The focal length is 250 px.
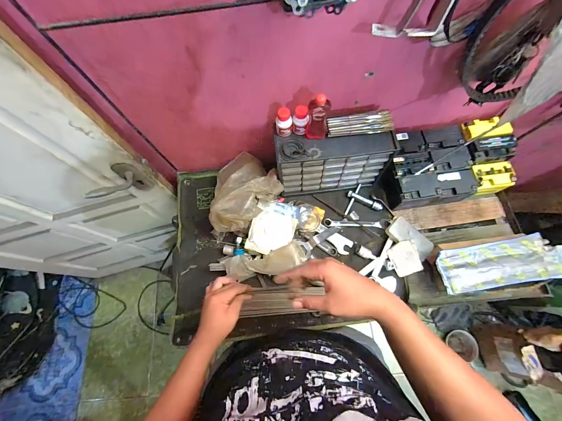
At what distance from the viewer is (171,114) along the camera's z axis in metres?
0.62

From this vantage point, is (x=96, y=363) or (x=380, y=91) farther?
(x=96, y=363)

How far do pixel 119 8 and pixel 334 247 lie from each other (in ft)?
2.25

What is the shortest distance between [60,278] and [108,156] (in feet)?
4.42

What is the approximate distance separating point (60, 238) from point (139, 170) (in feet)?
1.69

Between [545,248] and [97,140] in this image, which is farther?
[545,248]

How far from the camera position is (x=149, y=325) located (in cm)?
137.4

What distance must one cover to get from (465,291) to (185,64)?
819 millimetres

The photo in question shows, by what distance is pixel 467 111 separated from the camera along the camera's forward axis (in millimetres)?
797

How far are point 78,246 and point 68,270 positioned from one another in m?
0.56

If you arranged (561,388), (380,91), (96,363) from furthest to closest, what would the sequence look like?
(96,363)
(561,388)
(380,91)

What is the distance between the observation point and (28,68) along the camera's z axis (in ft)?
1.25

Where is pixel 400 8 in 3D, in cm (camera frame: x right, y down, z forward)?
(20.7, -34.9, 42.6)

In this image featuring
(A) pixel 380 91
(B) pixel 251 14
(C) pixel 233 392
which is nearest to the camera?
(C) pixel 233 392

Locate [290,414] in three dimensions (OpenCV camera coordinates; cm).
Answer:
(1.0, 22.2, 26.9)

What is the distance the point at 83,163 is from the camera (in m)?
0.59

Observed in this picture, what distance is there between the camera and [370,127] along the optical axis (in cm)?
59.3

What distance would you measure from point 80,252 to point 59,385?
83.8cm

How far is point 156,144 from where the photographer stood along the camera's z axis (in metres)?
0.70

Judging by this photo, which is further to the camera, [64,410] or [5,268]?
[64,410]

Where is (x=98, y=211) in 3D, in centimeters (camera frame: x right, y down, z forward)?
(-61.7, 0.5, 83.7)

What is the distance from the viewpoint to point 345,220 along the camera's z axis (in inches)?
29.52

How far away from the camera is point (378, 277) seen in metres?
0.67
